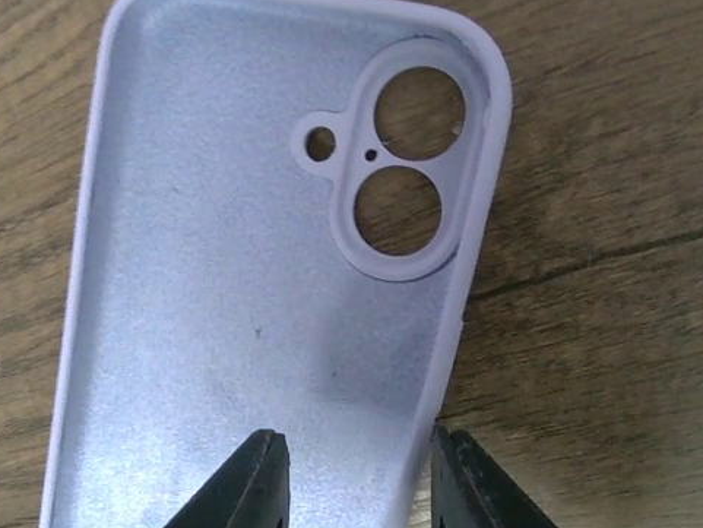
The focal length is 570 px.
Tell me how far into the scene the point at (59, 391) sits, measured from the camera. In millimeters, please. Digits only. 127
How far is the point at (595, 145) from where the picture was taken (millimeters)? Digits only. 96
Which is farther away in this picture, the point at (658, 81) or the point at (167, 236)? point at (167, 236)
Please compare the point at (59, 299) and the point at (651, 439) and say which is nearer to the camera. point at (651, 439)
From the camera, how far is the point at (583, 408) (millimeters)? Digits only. 102
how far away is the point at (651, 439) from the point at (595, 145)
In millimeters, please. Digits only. 52
